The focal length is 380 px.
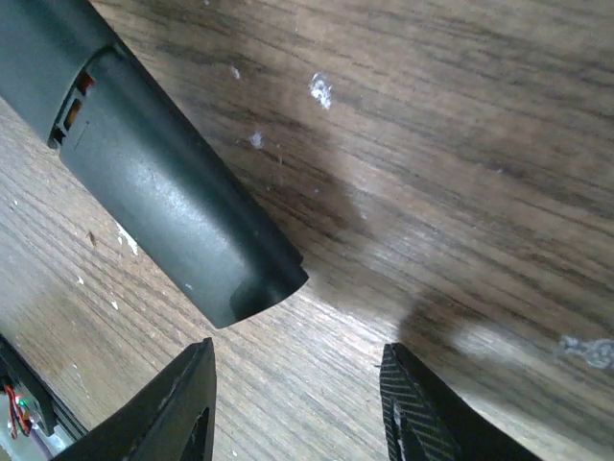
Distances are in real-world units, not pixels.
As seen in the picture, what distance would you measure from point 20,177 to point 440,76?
23.1 cm

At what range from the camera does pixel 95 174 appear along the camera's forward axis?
9.0 centimetres

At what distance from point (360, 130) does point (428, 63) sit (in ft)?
0.062

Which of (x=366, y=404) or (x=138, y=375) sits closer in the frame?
(x=366, y=404)

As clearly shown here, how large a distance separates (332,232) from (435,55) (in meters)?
0.046

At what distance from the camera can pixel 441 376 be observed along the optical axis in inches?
3.63

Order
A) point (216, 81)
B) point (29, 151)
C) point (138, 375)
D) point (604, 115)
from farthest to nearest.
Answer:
point (138, 375) > point (29, 151) > point (216, 81) > point (604, 115)

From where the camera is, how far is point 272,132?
0.096 metres

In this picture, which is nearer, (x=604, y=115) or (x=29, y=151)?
(x=604, y=115)

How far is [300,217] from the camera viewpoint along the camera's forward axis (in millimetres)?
100

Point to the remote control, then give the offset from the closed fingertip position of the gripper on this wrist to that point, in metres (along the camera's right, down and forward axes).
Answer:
(164, 183), offset (-0.033, -0.045, -0.012)

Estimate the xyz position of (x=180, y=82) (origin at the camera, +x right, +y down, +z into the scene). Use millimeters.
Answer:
(-36, -43, 109)

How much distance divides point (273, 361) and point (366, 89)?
9.5cm

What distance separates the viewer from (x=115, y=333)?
0.207 meters

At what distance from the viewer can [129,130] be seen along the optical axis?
0.081m

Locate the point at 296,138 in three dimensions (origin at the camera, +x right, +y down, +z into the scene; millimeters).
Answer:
(-2, -23, 92)

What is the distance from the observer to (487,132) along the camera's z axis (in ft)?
0.223

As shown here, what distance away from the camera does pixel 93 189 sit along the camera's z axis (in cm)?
9.5
